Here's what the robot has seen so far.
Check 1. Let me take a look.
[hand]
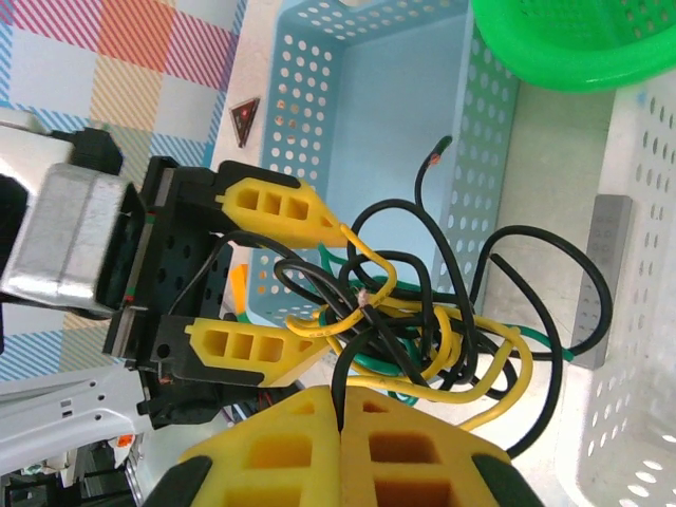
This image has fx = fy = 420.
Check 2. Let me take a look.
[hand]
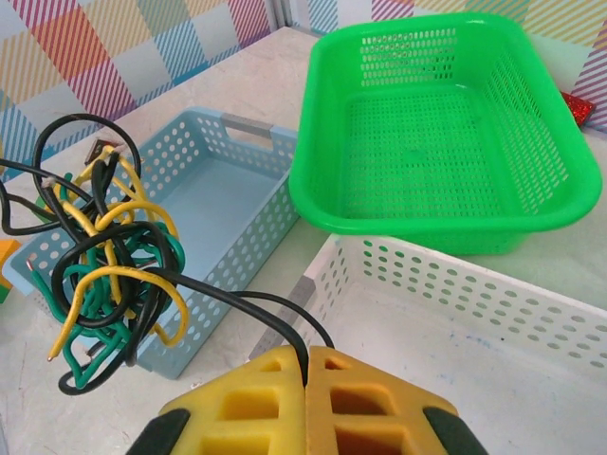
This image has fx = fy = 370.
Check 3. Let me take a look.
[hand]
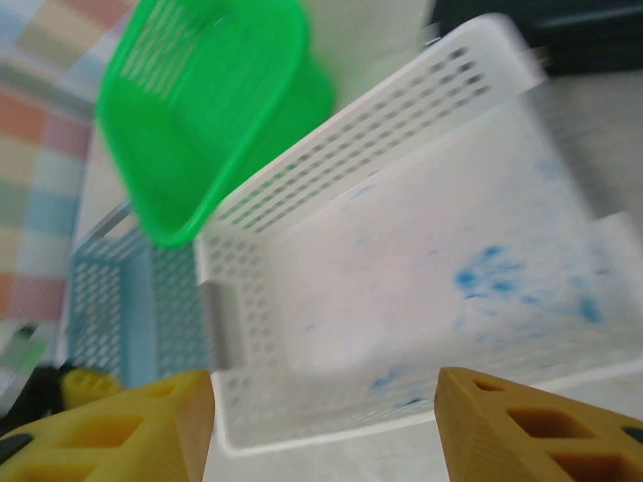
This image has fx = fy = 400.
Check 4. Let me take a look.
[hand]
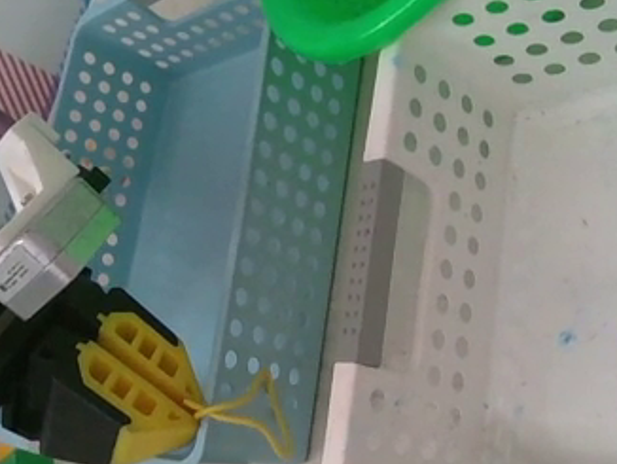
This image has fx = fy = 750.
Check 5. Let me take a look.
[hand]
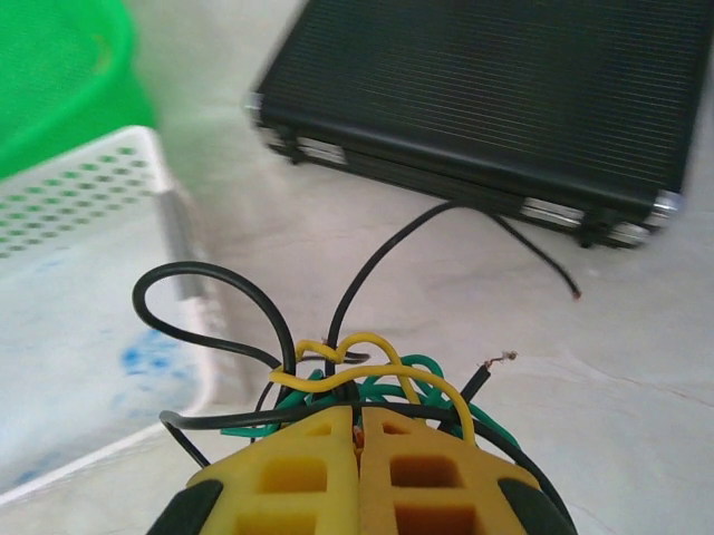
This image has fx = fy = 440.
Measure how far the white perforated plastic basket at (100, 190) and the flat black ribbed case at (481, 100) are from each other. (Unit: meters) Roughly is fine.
0.29 m.
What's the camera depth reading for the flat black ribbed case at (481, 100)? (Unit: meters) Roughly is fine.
0.29 m.
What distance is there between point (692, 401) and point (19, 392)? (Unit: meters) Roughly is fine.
0.48 m.
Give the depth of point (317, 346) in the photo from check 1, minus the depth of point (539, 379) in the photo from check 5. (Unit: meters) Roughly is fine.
-0.11 m.
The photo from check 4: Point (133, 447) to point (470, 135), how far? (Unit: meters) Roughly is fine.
0.20 m.
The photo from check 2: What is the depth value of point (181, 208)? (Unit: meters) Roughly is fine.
0.50 m.
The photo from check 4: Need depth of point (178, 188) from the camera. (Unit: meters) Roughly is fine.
0.54 m.
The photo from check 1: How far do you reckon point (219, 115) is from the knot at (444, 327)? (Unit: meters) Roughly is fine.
0.64 m.
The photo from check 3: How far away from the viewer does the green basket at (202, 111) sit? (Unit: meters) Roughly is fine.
0.56 m.
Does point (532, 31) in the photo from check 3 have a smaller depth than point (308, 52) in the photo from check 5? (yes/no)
Yes.
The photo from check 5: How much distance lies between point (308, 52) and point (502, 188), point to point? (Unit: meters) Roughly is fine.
0.18 m.
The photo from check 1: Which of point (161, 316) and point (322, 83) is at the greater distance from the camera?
Point (322, 83).
